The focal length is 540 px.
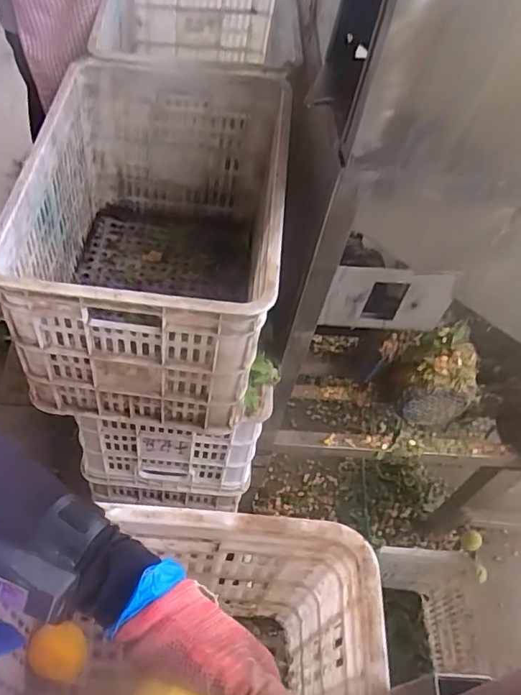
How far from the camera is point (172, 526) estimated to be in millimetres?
448

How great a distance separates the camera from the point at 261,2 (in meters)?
1.44

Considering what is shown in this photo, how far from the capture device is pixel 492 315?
0.97m

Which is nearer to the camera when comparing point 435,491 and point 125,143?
point 125,143

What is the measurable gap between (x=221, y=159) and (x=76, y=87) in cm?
27.5

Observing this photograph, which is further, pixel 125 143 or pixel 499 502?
pixel 499 502

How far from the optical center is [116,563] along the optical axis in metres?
0.31

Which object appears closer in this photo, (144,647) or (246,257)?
(144,647)

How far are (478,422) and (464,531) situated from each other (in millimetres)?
458

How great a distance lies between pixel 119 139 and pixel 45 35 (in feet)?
0.79

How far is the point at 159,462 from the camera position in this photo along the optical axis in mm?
996

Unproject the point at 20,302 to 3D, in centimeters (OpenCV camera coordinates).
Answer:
(-30.0, -5.3, 65.1)

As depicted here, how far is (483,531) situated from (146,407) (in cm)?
123.7

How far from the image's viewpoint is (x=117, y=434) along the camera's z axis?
91.9cm

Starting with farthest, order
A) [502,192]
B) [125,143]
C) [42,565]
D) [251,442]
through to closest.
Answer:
1. [125,143]
2. [251,442]
3. [502,192]
4. [42,565]

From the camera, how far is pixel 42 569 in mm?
273

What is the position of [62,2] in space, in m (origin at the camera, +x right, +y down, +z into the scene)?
(-0.358, -0.574, 1.041)

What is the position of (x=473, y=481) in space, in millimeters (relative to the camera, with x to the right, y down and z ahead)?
(569, 389, 1551)

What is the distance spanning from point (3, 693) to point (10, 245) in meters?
0.54

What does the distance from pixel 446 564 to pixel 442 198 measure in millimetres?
857

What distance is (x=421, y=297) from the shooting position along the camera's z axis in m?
0.94

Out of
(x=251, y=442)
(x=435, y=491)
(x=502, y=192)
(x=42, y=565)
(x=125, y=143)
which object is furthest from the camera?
(x=435, y=491)

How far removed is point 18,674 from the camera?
1.629 ft
